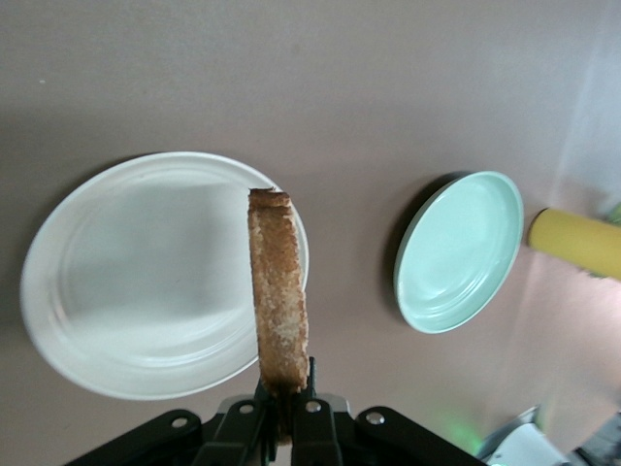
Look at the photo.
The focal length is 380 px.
Prompt: Were the blue plate at pixel (x=460, y=245) exchanged with an item placed at the very middle of the picture, in which direction, left or right, would the blue plate at pixel (x=460, y=245) be carried?
Response: Left

Prompt: Would turning the camera to the left make the blue plate at pixel (x=460, y=245) drift toward the edge of the frame?
Response: Yes

